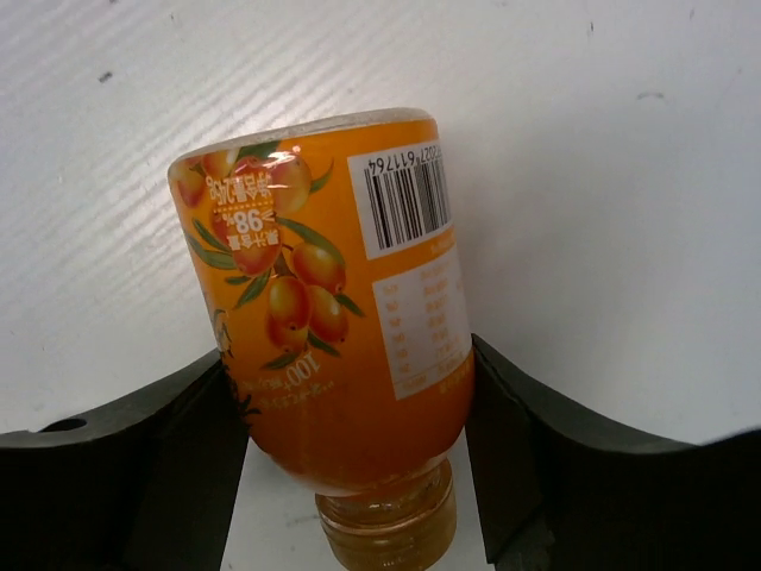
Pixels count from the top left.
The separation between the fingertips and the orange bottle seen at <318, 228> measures 6.7 centimeters.
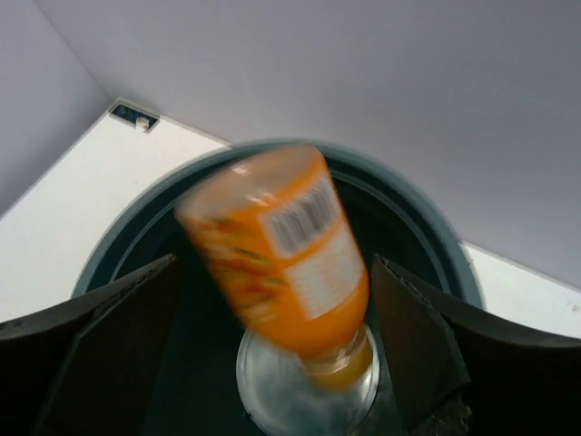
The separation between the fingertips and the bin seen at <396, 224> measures 10.1 centimeters.
